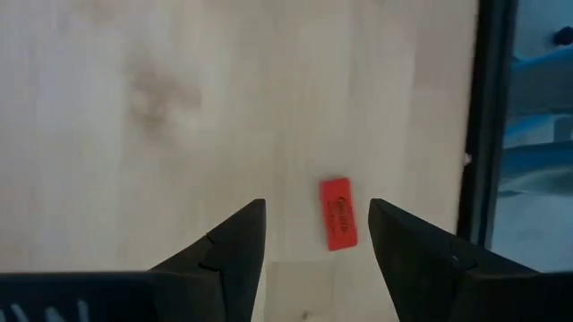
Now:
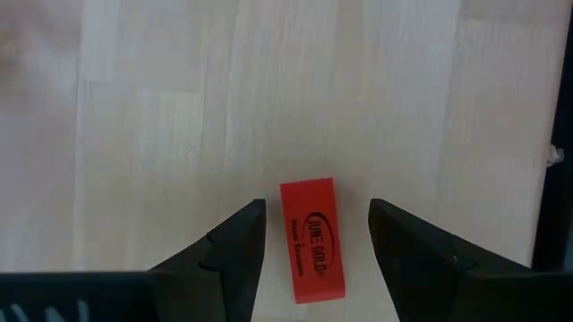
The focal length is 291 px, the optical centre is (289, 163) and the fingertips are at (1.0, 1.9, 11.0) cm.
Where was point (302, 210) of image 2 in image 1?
[332, 195]
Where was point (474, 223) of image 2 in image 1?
[425, 200]
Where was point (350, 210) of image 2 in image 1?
[358, 195]
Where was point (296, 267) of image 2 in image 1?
[330, 229]
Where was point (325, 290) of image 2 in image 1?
[347, 242]
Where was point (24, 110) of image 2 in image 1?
[169, 146]
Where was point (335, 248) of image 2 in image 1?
[351, 217]
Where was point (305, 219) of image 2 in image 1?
[335, 200]
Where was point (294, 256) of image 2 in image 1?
[328, 222]
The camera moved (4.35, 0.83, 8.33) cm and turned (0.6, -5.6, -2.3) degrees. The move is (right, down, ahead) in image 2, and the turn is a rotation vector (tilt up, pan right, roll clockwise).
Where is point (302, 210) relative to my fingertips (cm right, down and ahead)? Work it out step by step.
In image 1: (332, 195)
Lens distortion: small
Corrected for the turn = (332, 195) rotated by (-0.6, 5.6, 2.3) degrees = (360, 201)
Shift in x = 360 − 302 = 58 px
Pixels from centre = 360 − 289 = 71 px
Depth = (focal length × move right − pixels from centre × move ahead) ÷ shift = (291 × 4.35 − 71 × 8.33) ÷ 58 = (1265.85 − 591.43) ÷ 58 = 674.42 ÷ 58 = 11.6 cm
Right of the camera = (x − centre x) × depth ÷ focal length = (302 − 289) × 11.6 ÷ 291 = 0.5 cm
Down from the camera = (y − centre y) × depth ÷ focal length = (210 − 163) × 11.6 ÷ 291 = 1.9 cm
From the fingertips = (right, down, depth) − fingertips = (0.5, 1.9, 11.6) − (1.0, 1.9, 11.0) = (-0.5, 0.0, 0.6) cm
Would closing now pinch that exact spot? maybe
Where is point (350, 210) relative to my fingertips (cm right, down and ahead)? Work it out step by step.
In image 1: (358, 195)
Lens distortion: small
Corrected for the turn = (358, 195) rotated by (-0.6, 5.6, 2.3) degrees = (387, 202)
Shift in x = 387 − 350 = 37 px
Pixels from centre = 387 − 289 = 98 px
Depth = (focal length × move right − pixels from centre × move ahead) ÷ shift = (291 × 4.35 − 98 × 8.33) ÷ 37 = (1265.85 − 816.34) ÷ 37 = 449.51 ÷ 37 = 12.1 cm
Right of the camera = (x − centre x) × depth ÷ focal length = (350 − 289) × 12.1 ÷ 291 = 2.5 cm
Down from the camera = (y − centre y) × depth ÷ focal length = (210 − 163) × 12.1 ÷ 291 = 2.0 cm
From the fingertips = (right, down, depth) − fingertips = (2.5, 2.0, 12.1) − (1.0, 1.9, 11.0) = (1.5, 0.1, 1.1) cm
Would closing now pinch that exact spot? maybe
